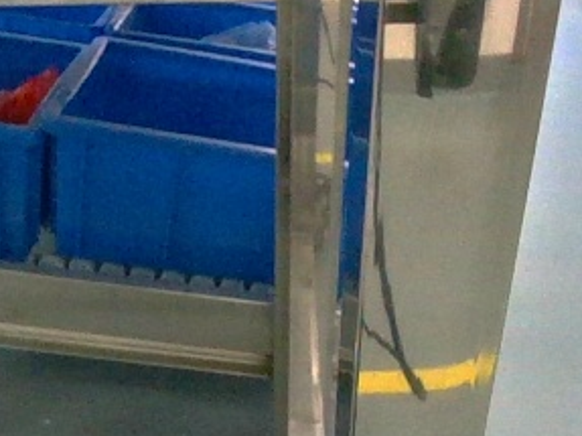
What distance is point <163, 280> from the camera at? In m, please. Around 0.923 m.
What's the straight distance from point <163, 280> over to point <153, 228>? In m, please. Around 0.063 m.
depth from camera for point <153, 228>
In m, please. Around 0.939 m.
Looking at this photo, what's the depth of point <108, 280>? In m, please. Around 0.907 m.
Let me know the depth of point <136, 183>. In m, please. Around 0.909 m.
